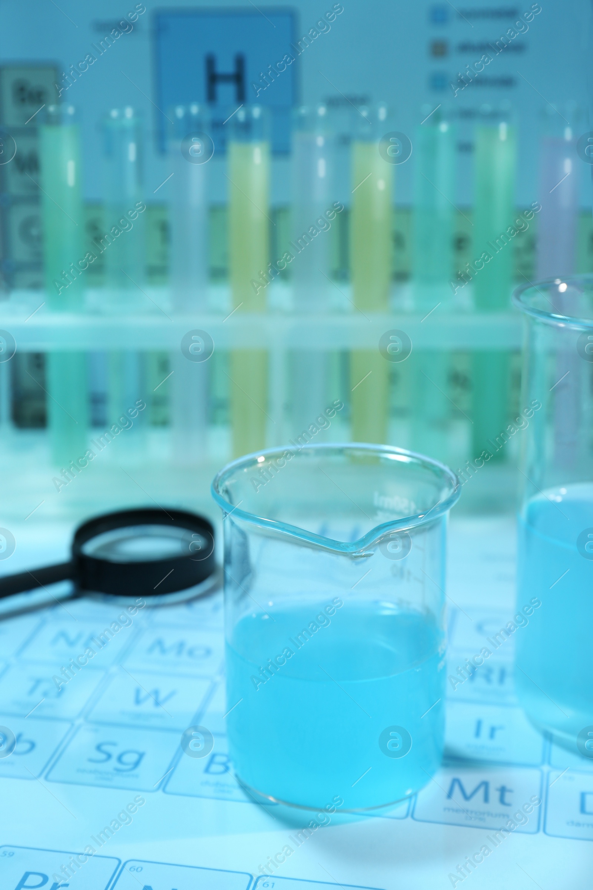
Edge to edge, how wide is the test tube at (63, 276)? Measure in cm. 1.5
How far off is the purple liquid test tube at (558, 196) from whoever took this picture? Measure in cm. 57.6
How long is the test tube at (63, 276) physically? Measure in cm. 14.6
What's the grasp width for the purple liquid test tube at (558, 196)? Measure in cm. 1.5
